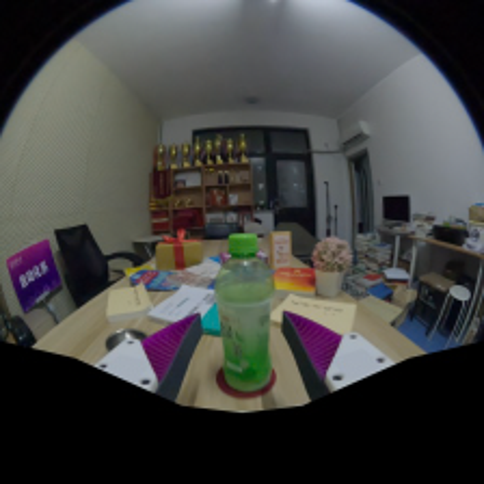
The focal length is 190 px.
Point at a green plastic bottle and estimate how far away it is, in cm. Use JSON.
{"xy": [247, 320], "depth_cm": 15.5}
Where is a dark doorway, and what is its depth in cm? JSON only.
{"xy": [288, 173], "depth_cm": 337.9}
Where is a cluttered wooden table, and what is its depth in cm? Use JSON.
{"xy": [98, 325], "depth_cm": 30.9}
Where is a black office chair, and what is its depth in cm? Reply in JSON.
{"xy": [91, 262], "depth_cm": 115.3}
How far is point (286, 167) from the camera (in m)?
3.355
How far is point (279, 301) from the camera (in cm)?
46.3
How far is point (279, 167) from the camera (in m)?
3.351
